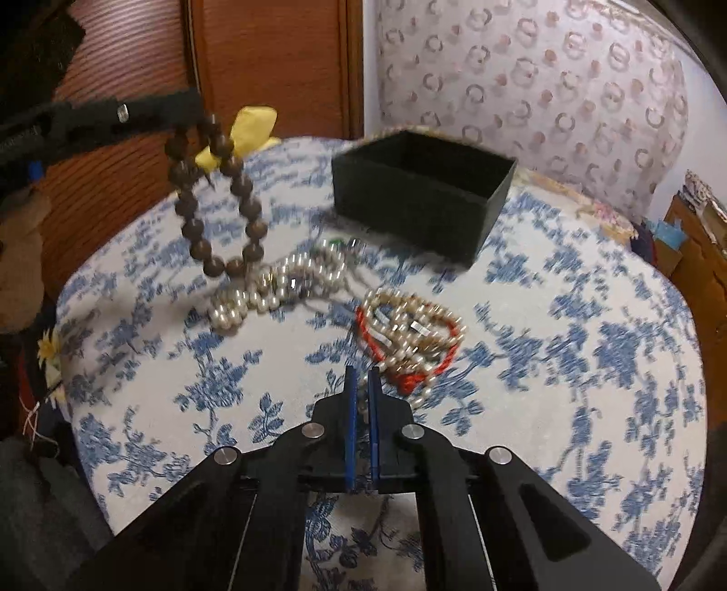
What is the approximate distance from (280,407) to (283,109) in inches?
43.22

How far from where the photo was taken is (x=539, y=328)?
15.9 centimetres

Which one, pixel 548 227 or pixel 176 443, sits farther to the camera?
pixel 548 227

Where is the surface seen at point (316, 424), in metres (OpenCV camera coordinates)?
(-0.014, 0.037, 0.082)

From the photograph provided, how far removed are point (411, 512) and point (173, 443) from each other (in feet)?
0.419

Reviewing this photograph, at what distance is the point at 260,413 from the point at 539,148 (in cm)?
211.8

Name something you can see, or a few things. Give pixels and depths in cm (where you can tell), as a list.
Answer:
- blue-flowered cloth (590, 363): 13.8 cm
- pearl strand (277, 291)
- box (418, 200): 18.1 cm

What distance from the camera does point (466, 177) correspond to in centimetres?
25.7

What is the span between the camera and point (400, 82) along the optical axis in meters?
1.606

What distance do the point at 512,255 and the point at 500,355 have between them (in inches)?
4.01

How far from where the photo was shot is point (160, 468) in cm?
10.3

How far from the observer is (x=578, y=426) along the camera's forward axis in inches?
4.47

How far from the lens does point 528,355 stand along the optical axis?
0.482ft

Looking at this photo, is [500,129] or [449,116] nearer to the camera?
[500,129]

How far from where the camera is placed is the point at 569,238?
0.228 m

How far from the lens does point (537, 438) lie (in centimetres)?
11.4

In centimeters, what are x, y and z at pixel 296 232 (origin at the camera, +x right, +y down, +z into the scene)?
(-5.6, -6.4, 22.9)

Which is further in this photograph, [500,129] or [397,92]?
[397,92]
